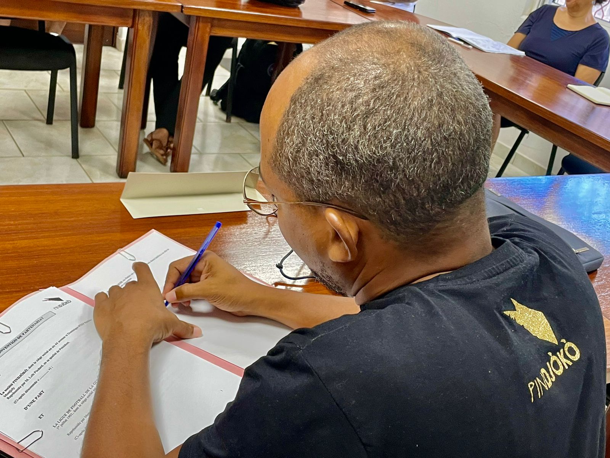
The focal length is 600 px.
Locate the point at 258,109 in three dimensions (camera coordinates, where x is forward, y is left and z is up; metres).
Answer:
(3.89, 0.30, 0.77)

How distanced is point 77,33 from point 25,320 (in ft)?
14.0

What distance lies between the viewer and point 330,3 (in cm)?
306

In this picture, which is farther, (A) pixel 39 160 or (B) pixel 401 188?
(A) pixel 39 160

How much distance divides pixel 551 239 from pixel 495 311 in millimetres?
283

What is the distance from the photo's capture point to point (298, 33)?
263 cm

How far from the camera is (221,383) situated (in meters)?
0.81

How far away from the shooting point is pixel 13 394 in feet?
2.40

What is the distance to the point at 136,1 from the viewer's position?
2213 millimetres

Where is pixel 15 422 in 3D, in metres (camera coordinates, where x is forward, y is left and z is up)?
(0.70, 0.34, -0.22)

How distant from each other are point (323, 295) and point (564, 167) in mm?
2456

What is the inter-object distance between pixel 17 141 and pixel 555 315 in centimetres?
290

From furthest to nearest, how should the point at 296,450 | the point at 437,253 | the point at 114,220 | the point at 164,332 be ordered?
1. the point at 114,220
2. the point at 164,332
3. the point at 437,253
4. the point at 296,450

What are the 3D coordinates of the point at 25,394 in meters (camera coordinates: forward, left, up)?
(0.73, 0.34, -0.20)

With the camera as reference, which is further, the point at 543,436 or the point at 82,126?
the point at 82,126

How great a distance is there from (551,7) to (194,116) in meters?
2.46

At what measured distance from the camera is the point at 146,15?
7.56ft

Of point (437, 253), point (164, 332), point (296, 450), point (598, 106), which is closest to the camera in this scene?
point (296, 450)

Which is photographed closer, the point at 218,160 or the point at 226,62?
the point at 218,160

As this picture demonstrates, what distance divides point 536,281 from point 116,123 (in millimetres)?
3071

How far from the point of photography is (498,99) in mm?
2379

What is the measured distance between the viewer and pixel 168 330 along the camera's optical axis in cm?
85

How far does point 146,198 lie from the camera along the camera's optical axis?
1.17 metres
